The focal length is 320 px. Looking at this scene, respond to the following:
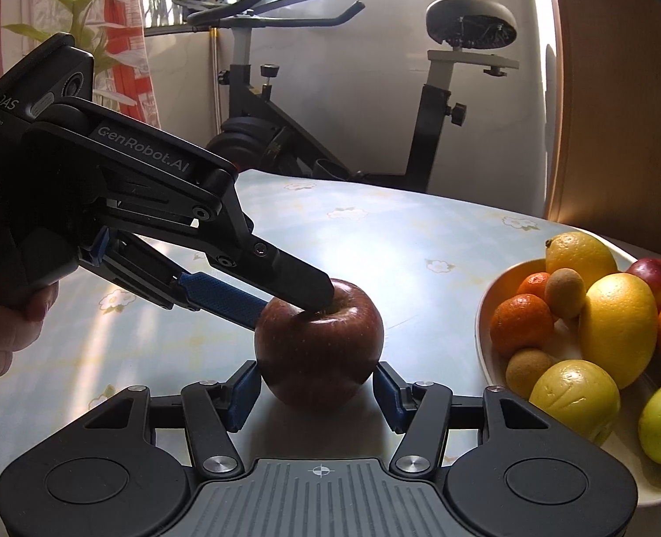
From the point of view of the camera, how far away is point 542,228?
1.021 ft

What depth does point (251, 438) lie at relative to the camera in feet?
0.47

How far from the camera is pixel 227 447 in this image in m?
0.06

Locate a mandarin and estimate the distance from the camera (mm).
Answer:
[522, 323], 149 mm

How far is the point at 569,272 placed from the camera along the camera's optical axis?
0.475 feet

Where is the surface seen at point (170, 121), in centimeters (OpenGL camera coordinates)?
(-59.3, 56.8, -105.0)

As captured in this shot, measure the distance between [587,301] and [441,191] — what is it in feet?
2.99

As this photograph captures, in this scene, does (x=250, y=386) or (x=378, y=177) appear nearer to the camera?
(x=250, y=386)

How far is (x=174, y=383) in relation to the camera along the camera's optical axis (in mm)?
178

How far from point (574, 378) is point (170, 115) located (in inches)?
52.34

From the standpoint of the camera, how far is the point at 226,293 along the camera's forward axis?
16.7cm

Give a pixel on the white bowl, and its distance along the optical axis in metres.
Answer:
(490, 292), 0.186 metres

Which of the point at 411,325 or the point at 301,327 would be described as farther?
the point at 411,325

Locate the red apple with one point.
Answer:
[319,342]

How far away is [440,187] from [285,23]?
2.406 ft

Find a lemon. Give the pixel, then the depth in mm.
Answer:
(580,257), 166 mm

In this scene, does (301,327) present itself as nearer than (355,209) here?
Yes

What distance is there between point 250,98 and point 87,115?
91.7 centimetres

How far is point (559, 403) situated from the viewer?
9.9 centimetres

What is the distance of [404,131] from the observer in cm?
96.4

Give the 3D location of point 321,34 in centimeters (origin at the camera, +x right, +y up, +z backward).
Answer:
(-2.3, 80.2, -91.2)
